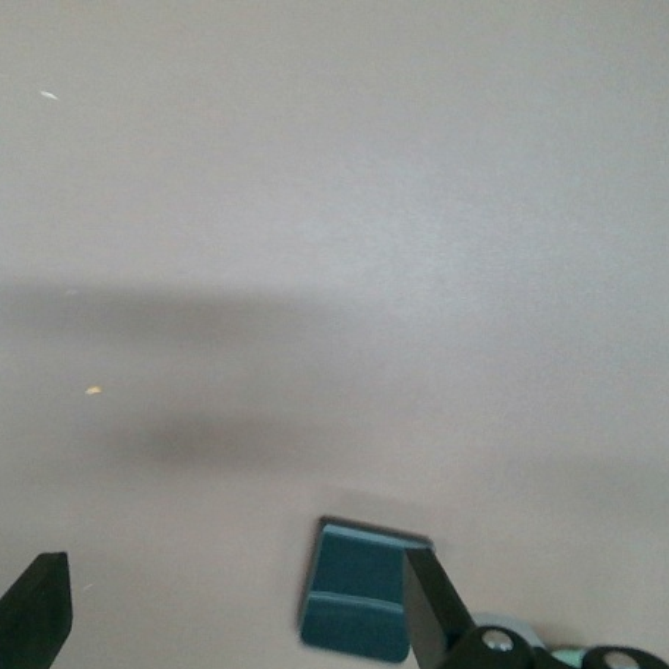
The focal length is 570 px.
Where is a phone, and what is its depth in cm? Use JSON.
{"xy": [356, 589], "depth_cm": 35.7}
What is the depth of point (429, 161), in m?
0.331
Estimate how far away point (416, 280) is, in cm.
33.9
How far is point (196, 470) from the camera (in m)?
0.359
